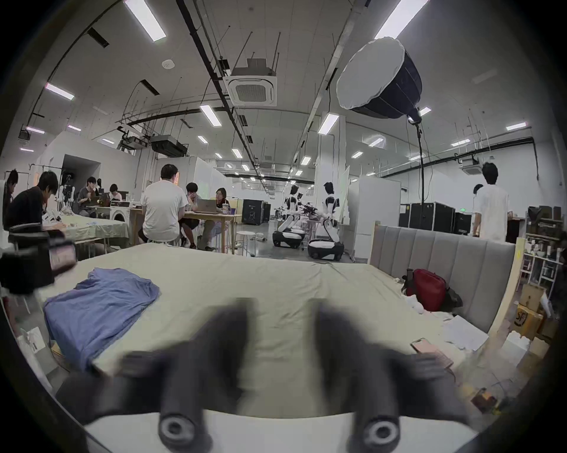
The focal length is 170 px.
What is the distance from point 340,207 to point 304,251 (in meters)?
1.274

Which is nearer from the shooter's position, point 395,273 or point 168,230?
point 395,273

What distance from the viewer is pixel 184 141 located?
6.277 metres

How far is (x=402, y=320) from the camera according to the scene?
18.85 inches

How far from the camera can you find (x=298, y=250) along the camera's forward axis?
12.595ft

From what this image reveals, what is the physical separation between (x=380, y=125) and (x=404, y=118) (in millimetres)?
1138

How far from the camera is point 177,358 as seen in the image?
26.6cm

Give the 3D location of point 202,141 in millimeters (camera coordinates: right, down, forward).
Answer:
(-3798, -4032, 6668)

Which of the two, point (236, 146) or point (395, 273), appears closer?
point (395, 273)

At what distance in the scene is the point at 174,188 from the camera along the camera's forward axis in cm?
162.2

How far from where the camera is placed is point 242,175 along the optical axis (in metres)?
8.333

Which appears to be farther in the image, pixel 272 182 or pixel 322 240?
pixel 272 182

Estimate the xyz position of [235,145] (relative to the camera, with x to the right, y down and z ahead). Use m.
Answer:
(-2.241, -3.784, 7.076)

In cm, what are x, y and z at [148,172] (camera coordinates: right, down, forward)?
(-600.4, -243.2, 563.5)

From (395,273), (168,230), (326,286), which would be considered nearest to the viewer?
(326,286)

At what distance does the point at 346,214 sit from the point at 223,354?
3.816 m

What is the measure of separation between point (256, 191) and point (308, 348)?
8.395 m

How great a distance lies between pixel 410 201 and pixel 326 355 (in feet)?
27.008

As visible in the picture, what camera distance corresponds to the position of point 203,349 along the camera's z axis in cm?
32.2

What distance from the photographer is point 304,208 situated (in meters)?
3.386

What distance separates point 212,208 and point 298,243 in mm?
2280

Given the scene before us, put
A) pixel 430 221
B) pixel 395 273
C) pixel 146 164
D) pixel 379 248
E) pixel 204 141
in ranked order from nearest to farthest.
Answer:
pixel 395 273 → pixel 379 248 → pixel 430 221 → pixel 146 164 → pixel 204 141

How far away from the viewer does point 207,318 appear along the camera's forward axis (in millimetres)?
459
